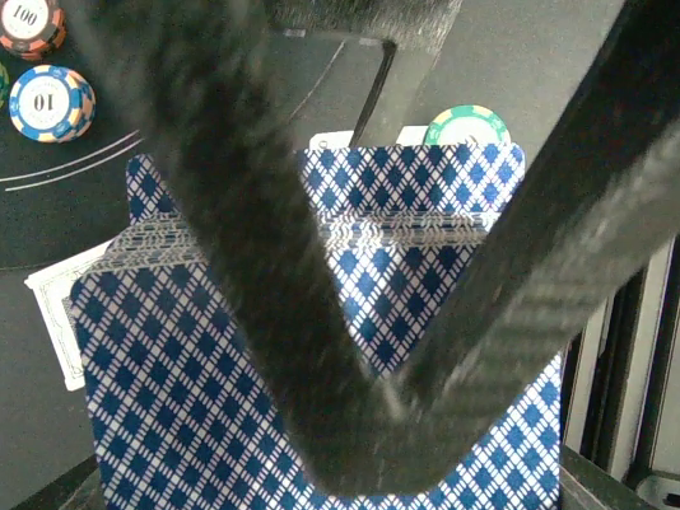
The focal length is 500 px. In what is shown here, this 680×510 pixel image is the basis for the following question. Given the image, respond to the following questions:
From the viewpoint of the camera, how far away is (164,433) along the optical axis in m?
0.064

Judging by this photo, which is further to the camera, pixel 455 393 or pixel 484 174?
pixel 484 174

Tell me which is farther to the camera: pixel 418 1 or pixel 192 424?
pixel 418 1

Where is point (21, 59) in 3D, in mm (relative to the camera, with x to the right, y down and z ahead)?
(-180, -111, 282)

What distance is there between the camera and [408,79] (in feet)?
0.426

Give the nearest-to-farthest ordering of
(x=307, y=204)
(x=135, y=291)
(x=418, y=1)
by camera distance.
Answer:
1. (x=307, y=204)
2. (x=135, y=291)
3. (x=418, y=1)

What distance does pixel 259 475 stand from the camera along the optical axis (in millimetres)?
66

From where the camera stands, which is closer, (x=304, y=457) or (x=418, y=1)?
(x=304, y=457)

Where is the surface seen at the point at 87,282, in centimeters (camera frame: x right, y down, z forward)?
(-3.1, 0.3, 6.0)

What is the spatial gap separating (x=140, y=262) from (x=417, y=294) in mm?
35

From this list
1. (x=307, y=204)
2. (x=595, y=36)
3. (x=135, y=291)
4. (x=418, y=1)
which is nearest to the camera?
(x=307, y=204)

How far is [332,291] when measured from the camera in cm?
4.5

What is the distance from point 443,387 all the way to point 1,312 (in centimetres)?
30.3

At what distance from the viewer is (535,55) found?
25.9cm

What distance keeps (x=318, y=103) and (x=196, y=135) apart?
242mm

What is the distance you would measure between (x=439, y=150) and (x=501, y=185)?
0.011m

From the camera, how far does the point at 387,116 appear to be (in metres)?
0.133

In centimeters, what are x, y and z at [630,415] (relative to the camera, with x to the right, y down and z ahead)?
(14.5, 8.0, 24.5)

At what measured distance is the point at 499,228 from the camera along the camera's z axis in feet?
0.169

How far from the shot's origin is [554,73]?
0.846 ft

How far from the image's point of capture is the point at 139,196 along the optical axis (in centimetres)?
7.4

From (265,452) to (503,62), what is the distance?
25.0 centimetres

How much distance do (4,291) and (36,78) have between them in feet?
0.389
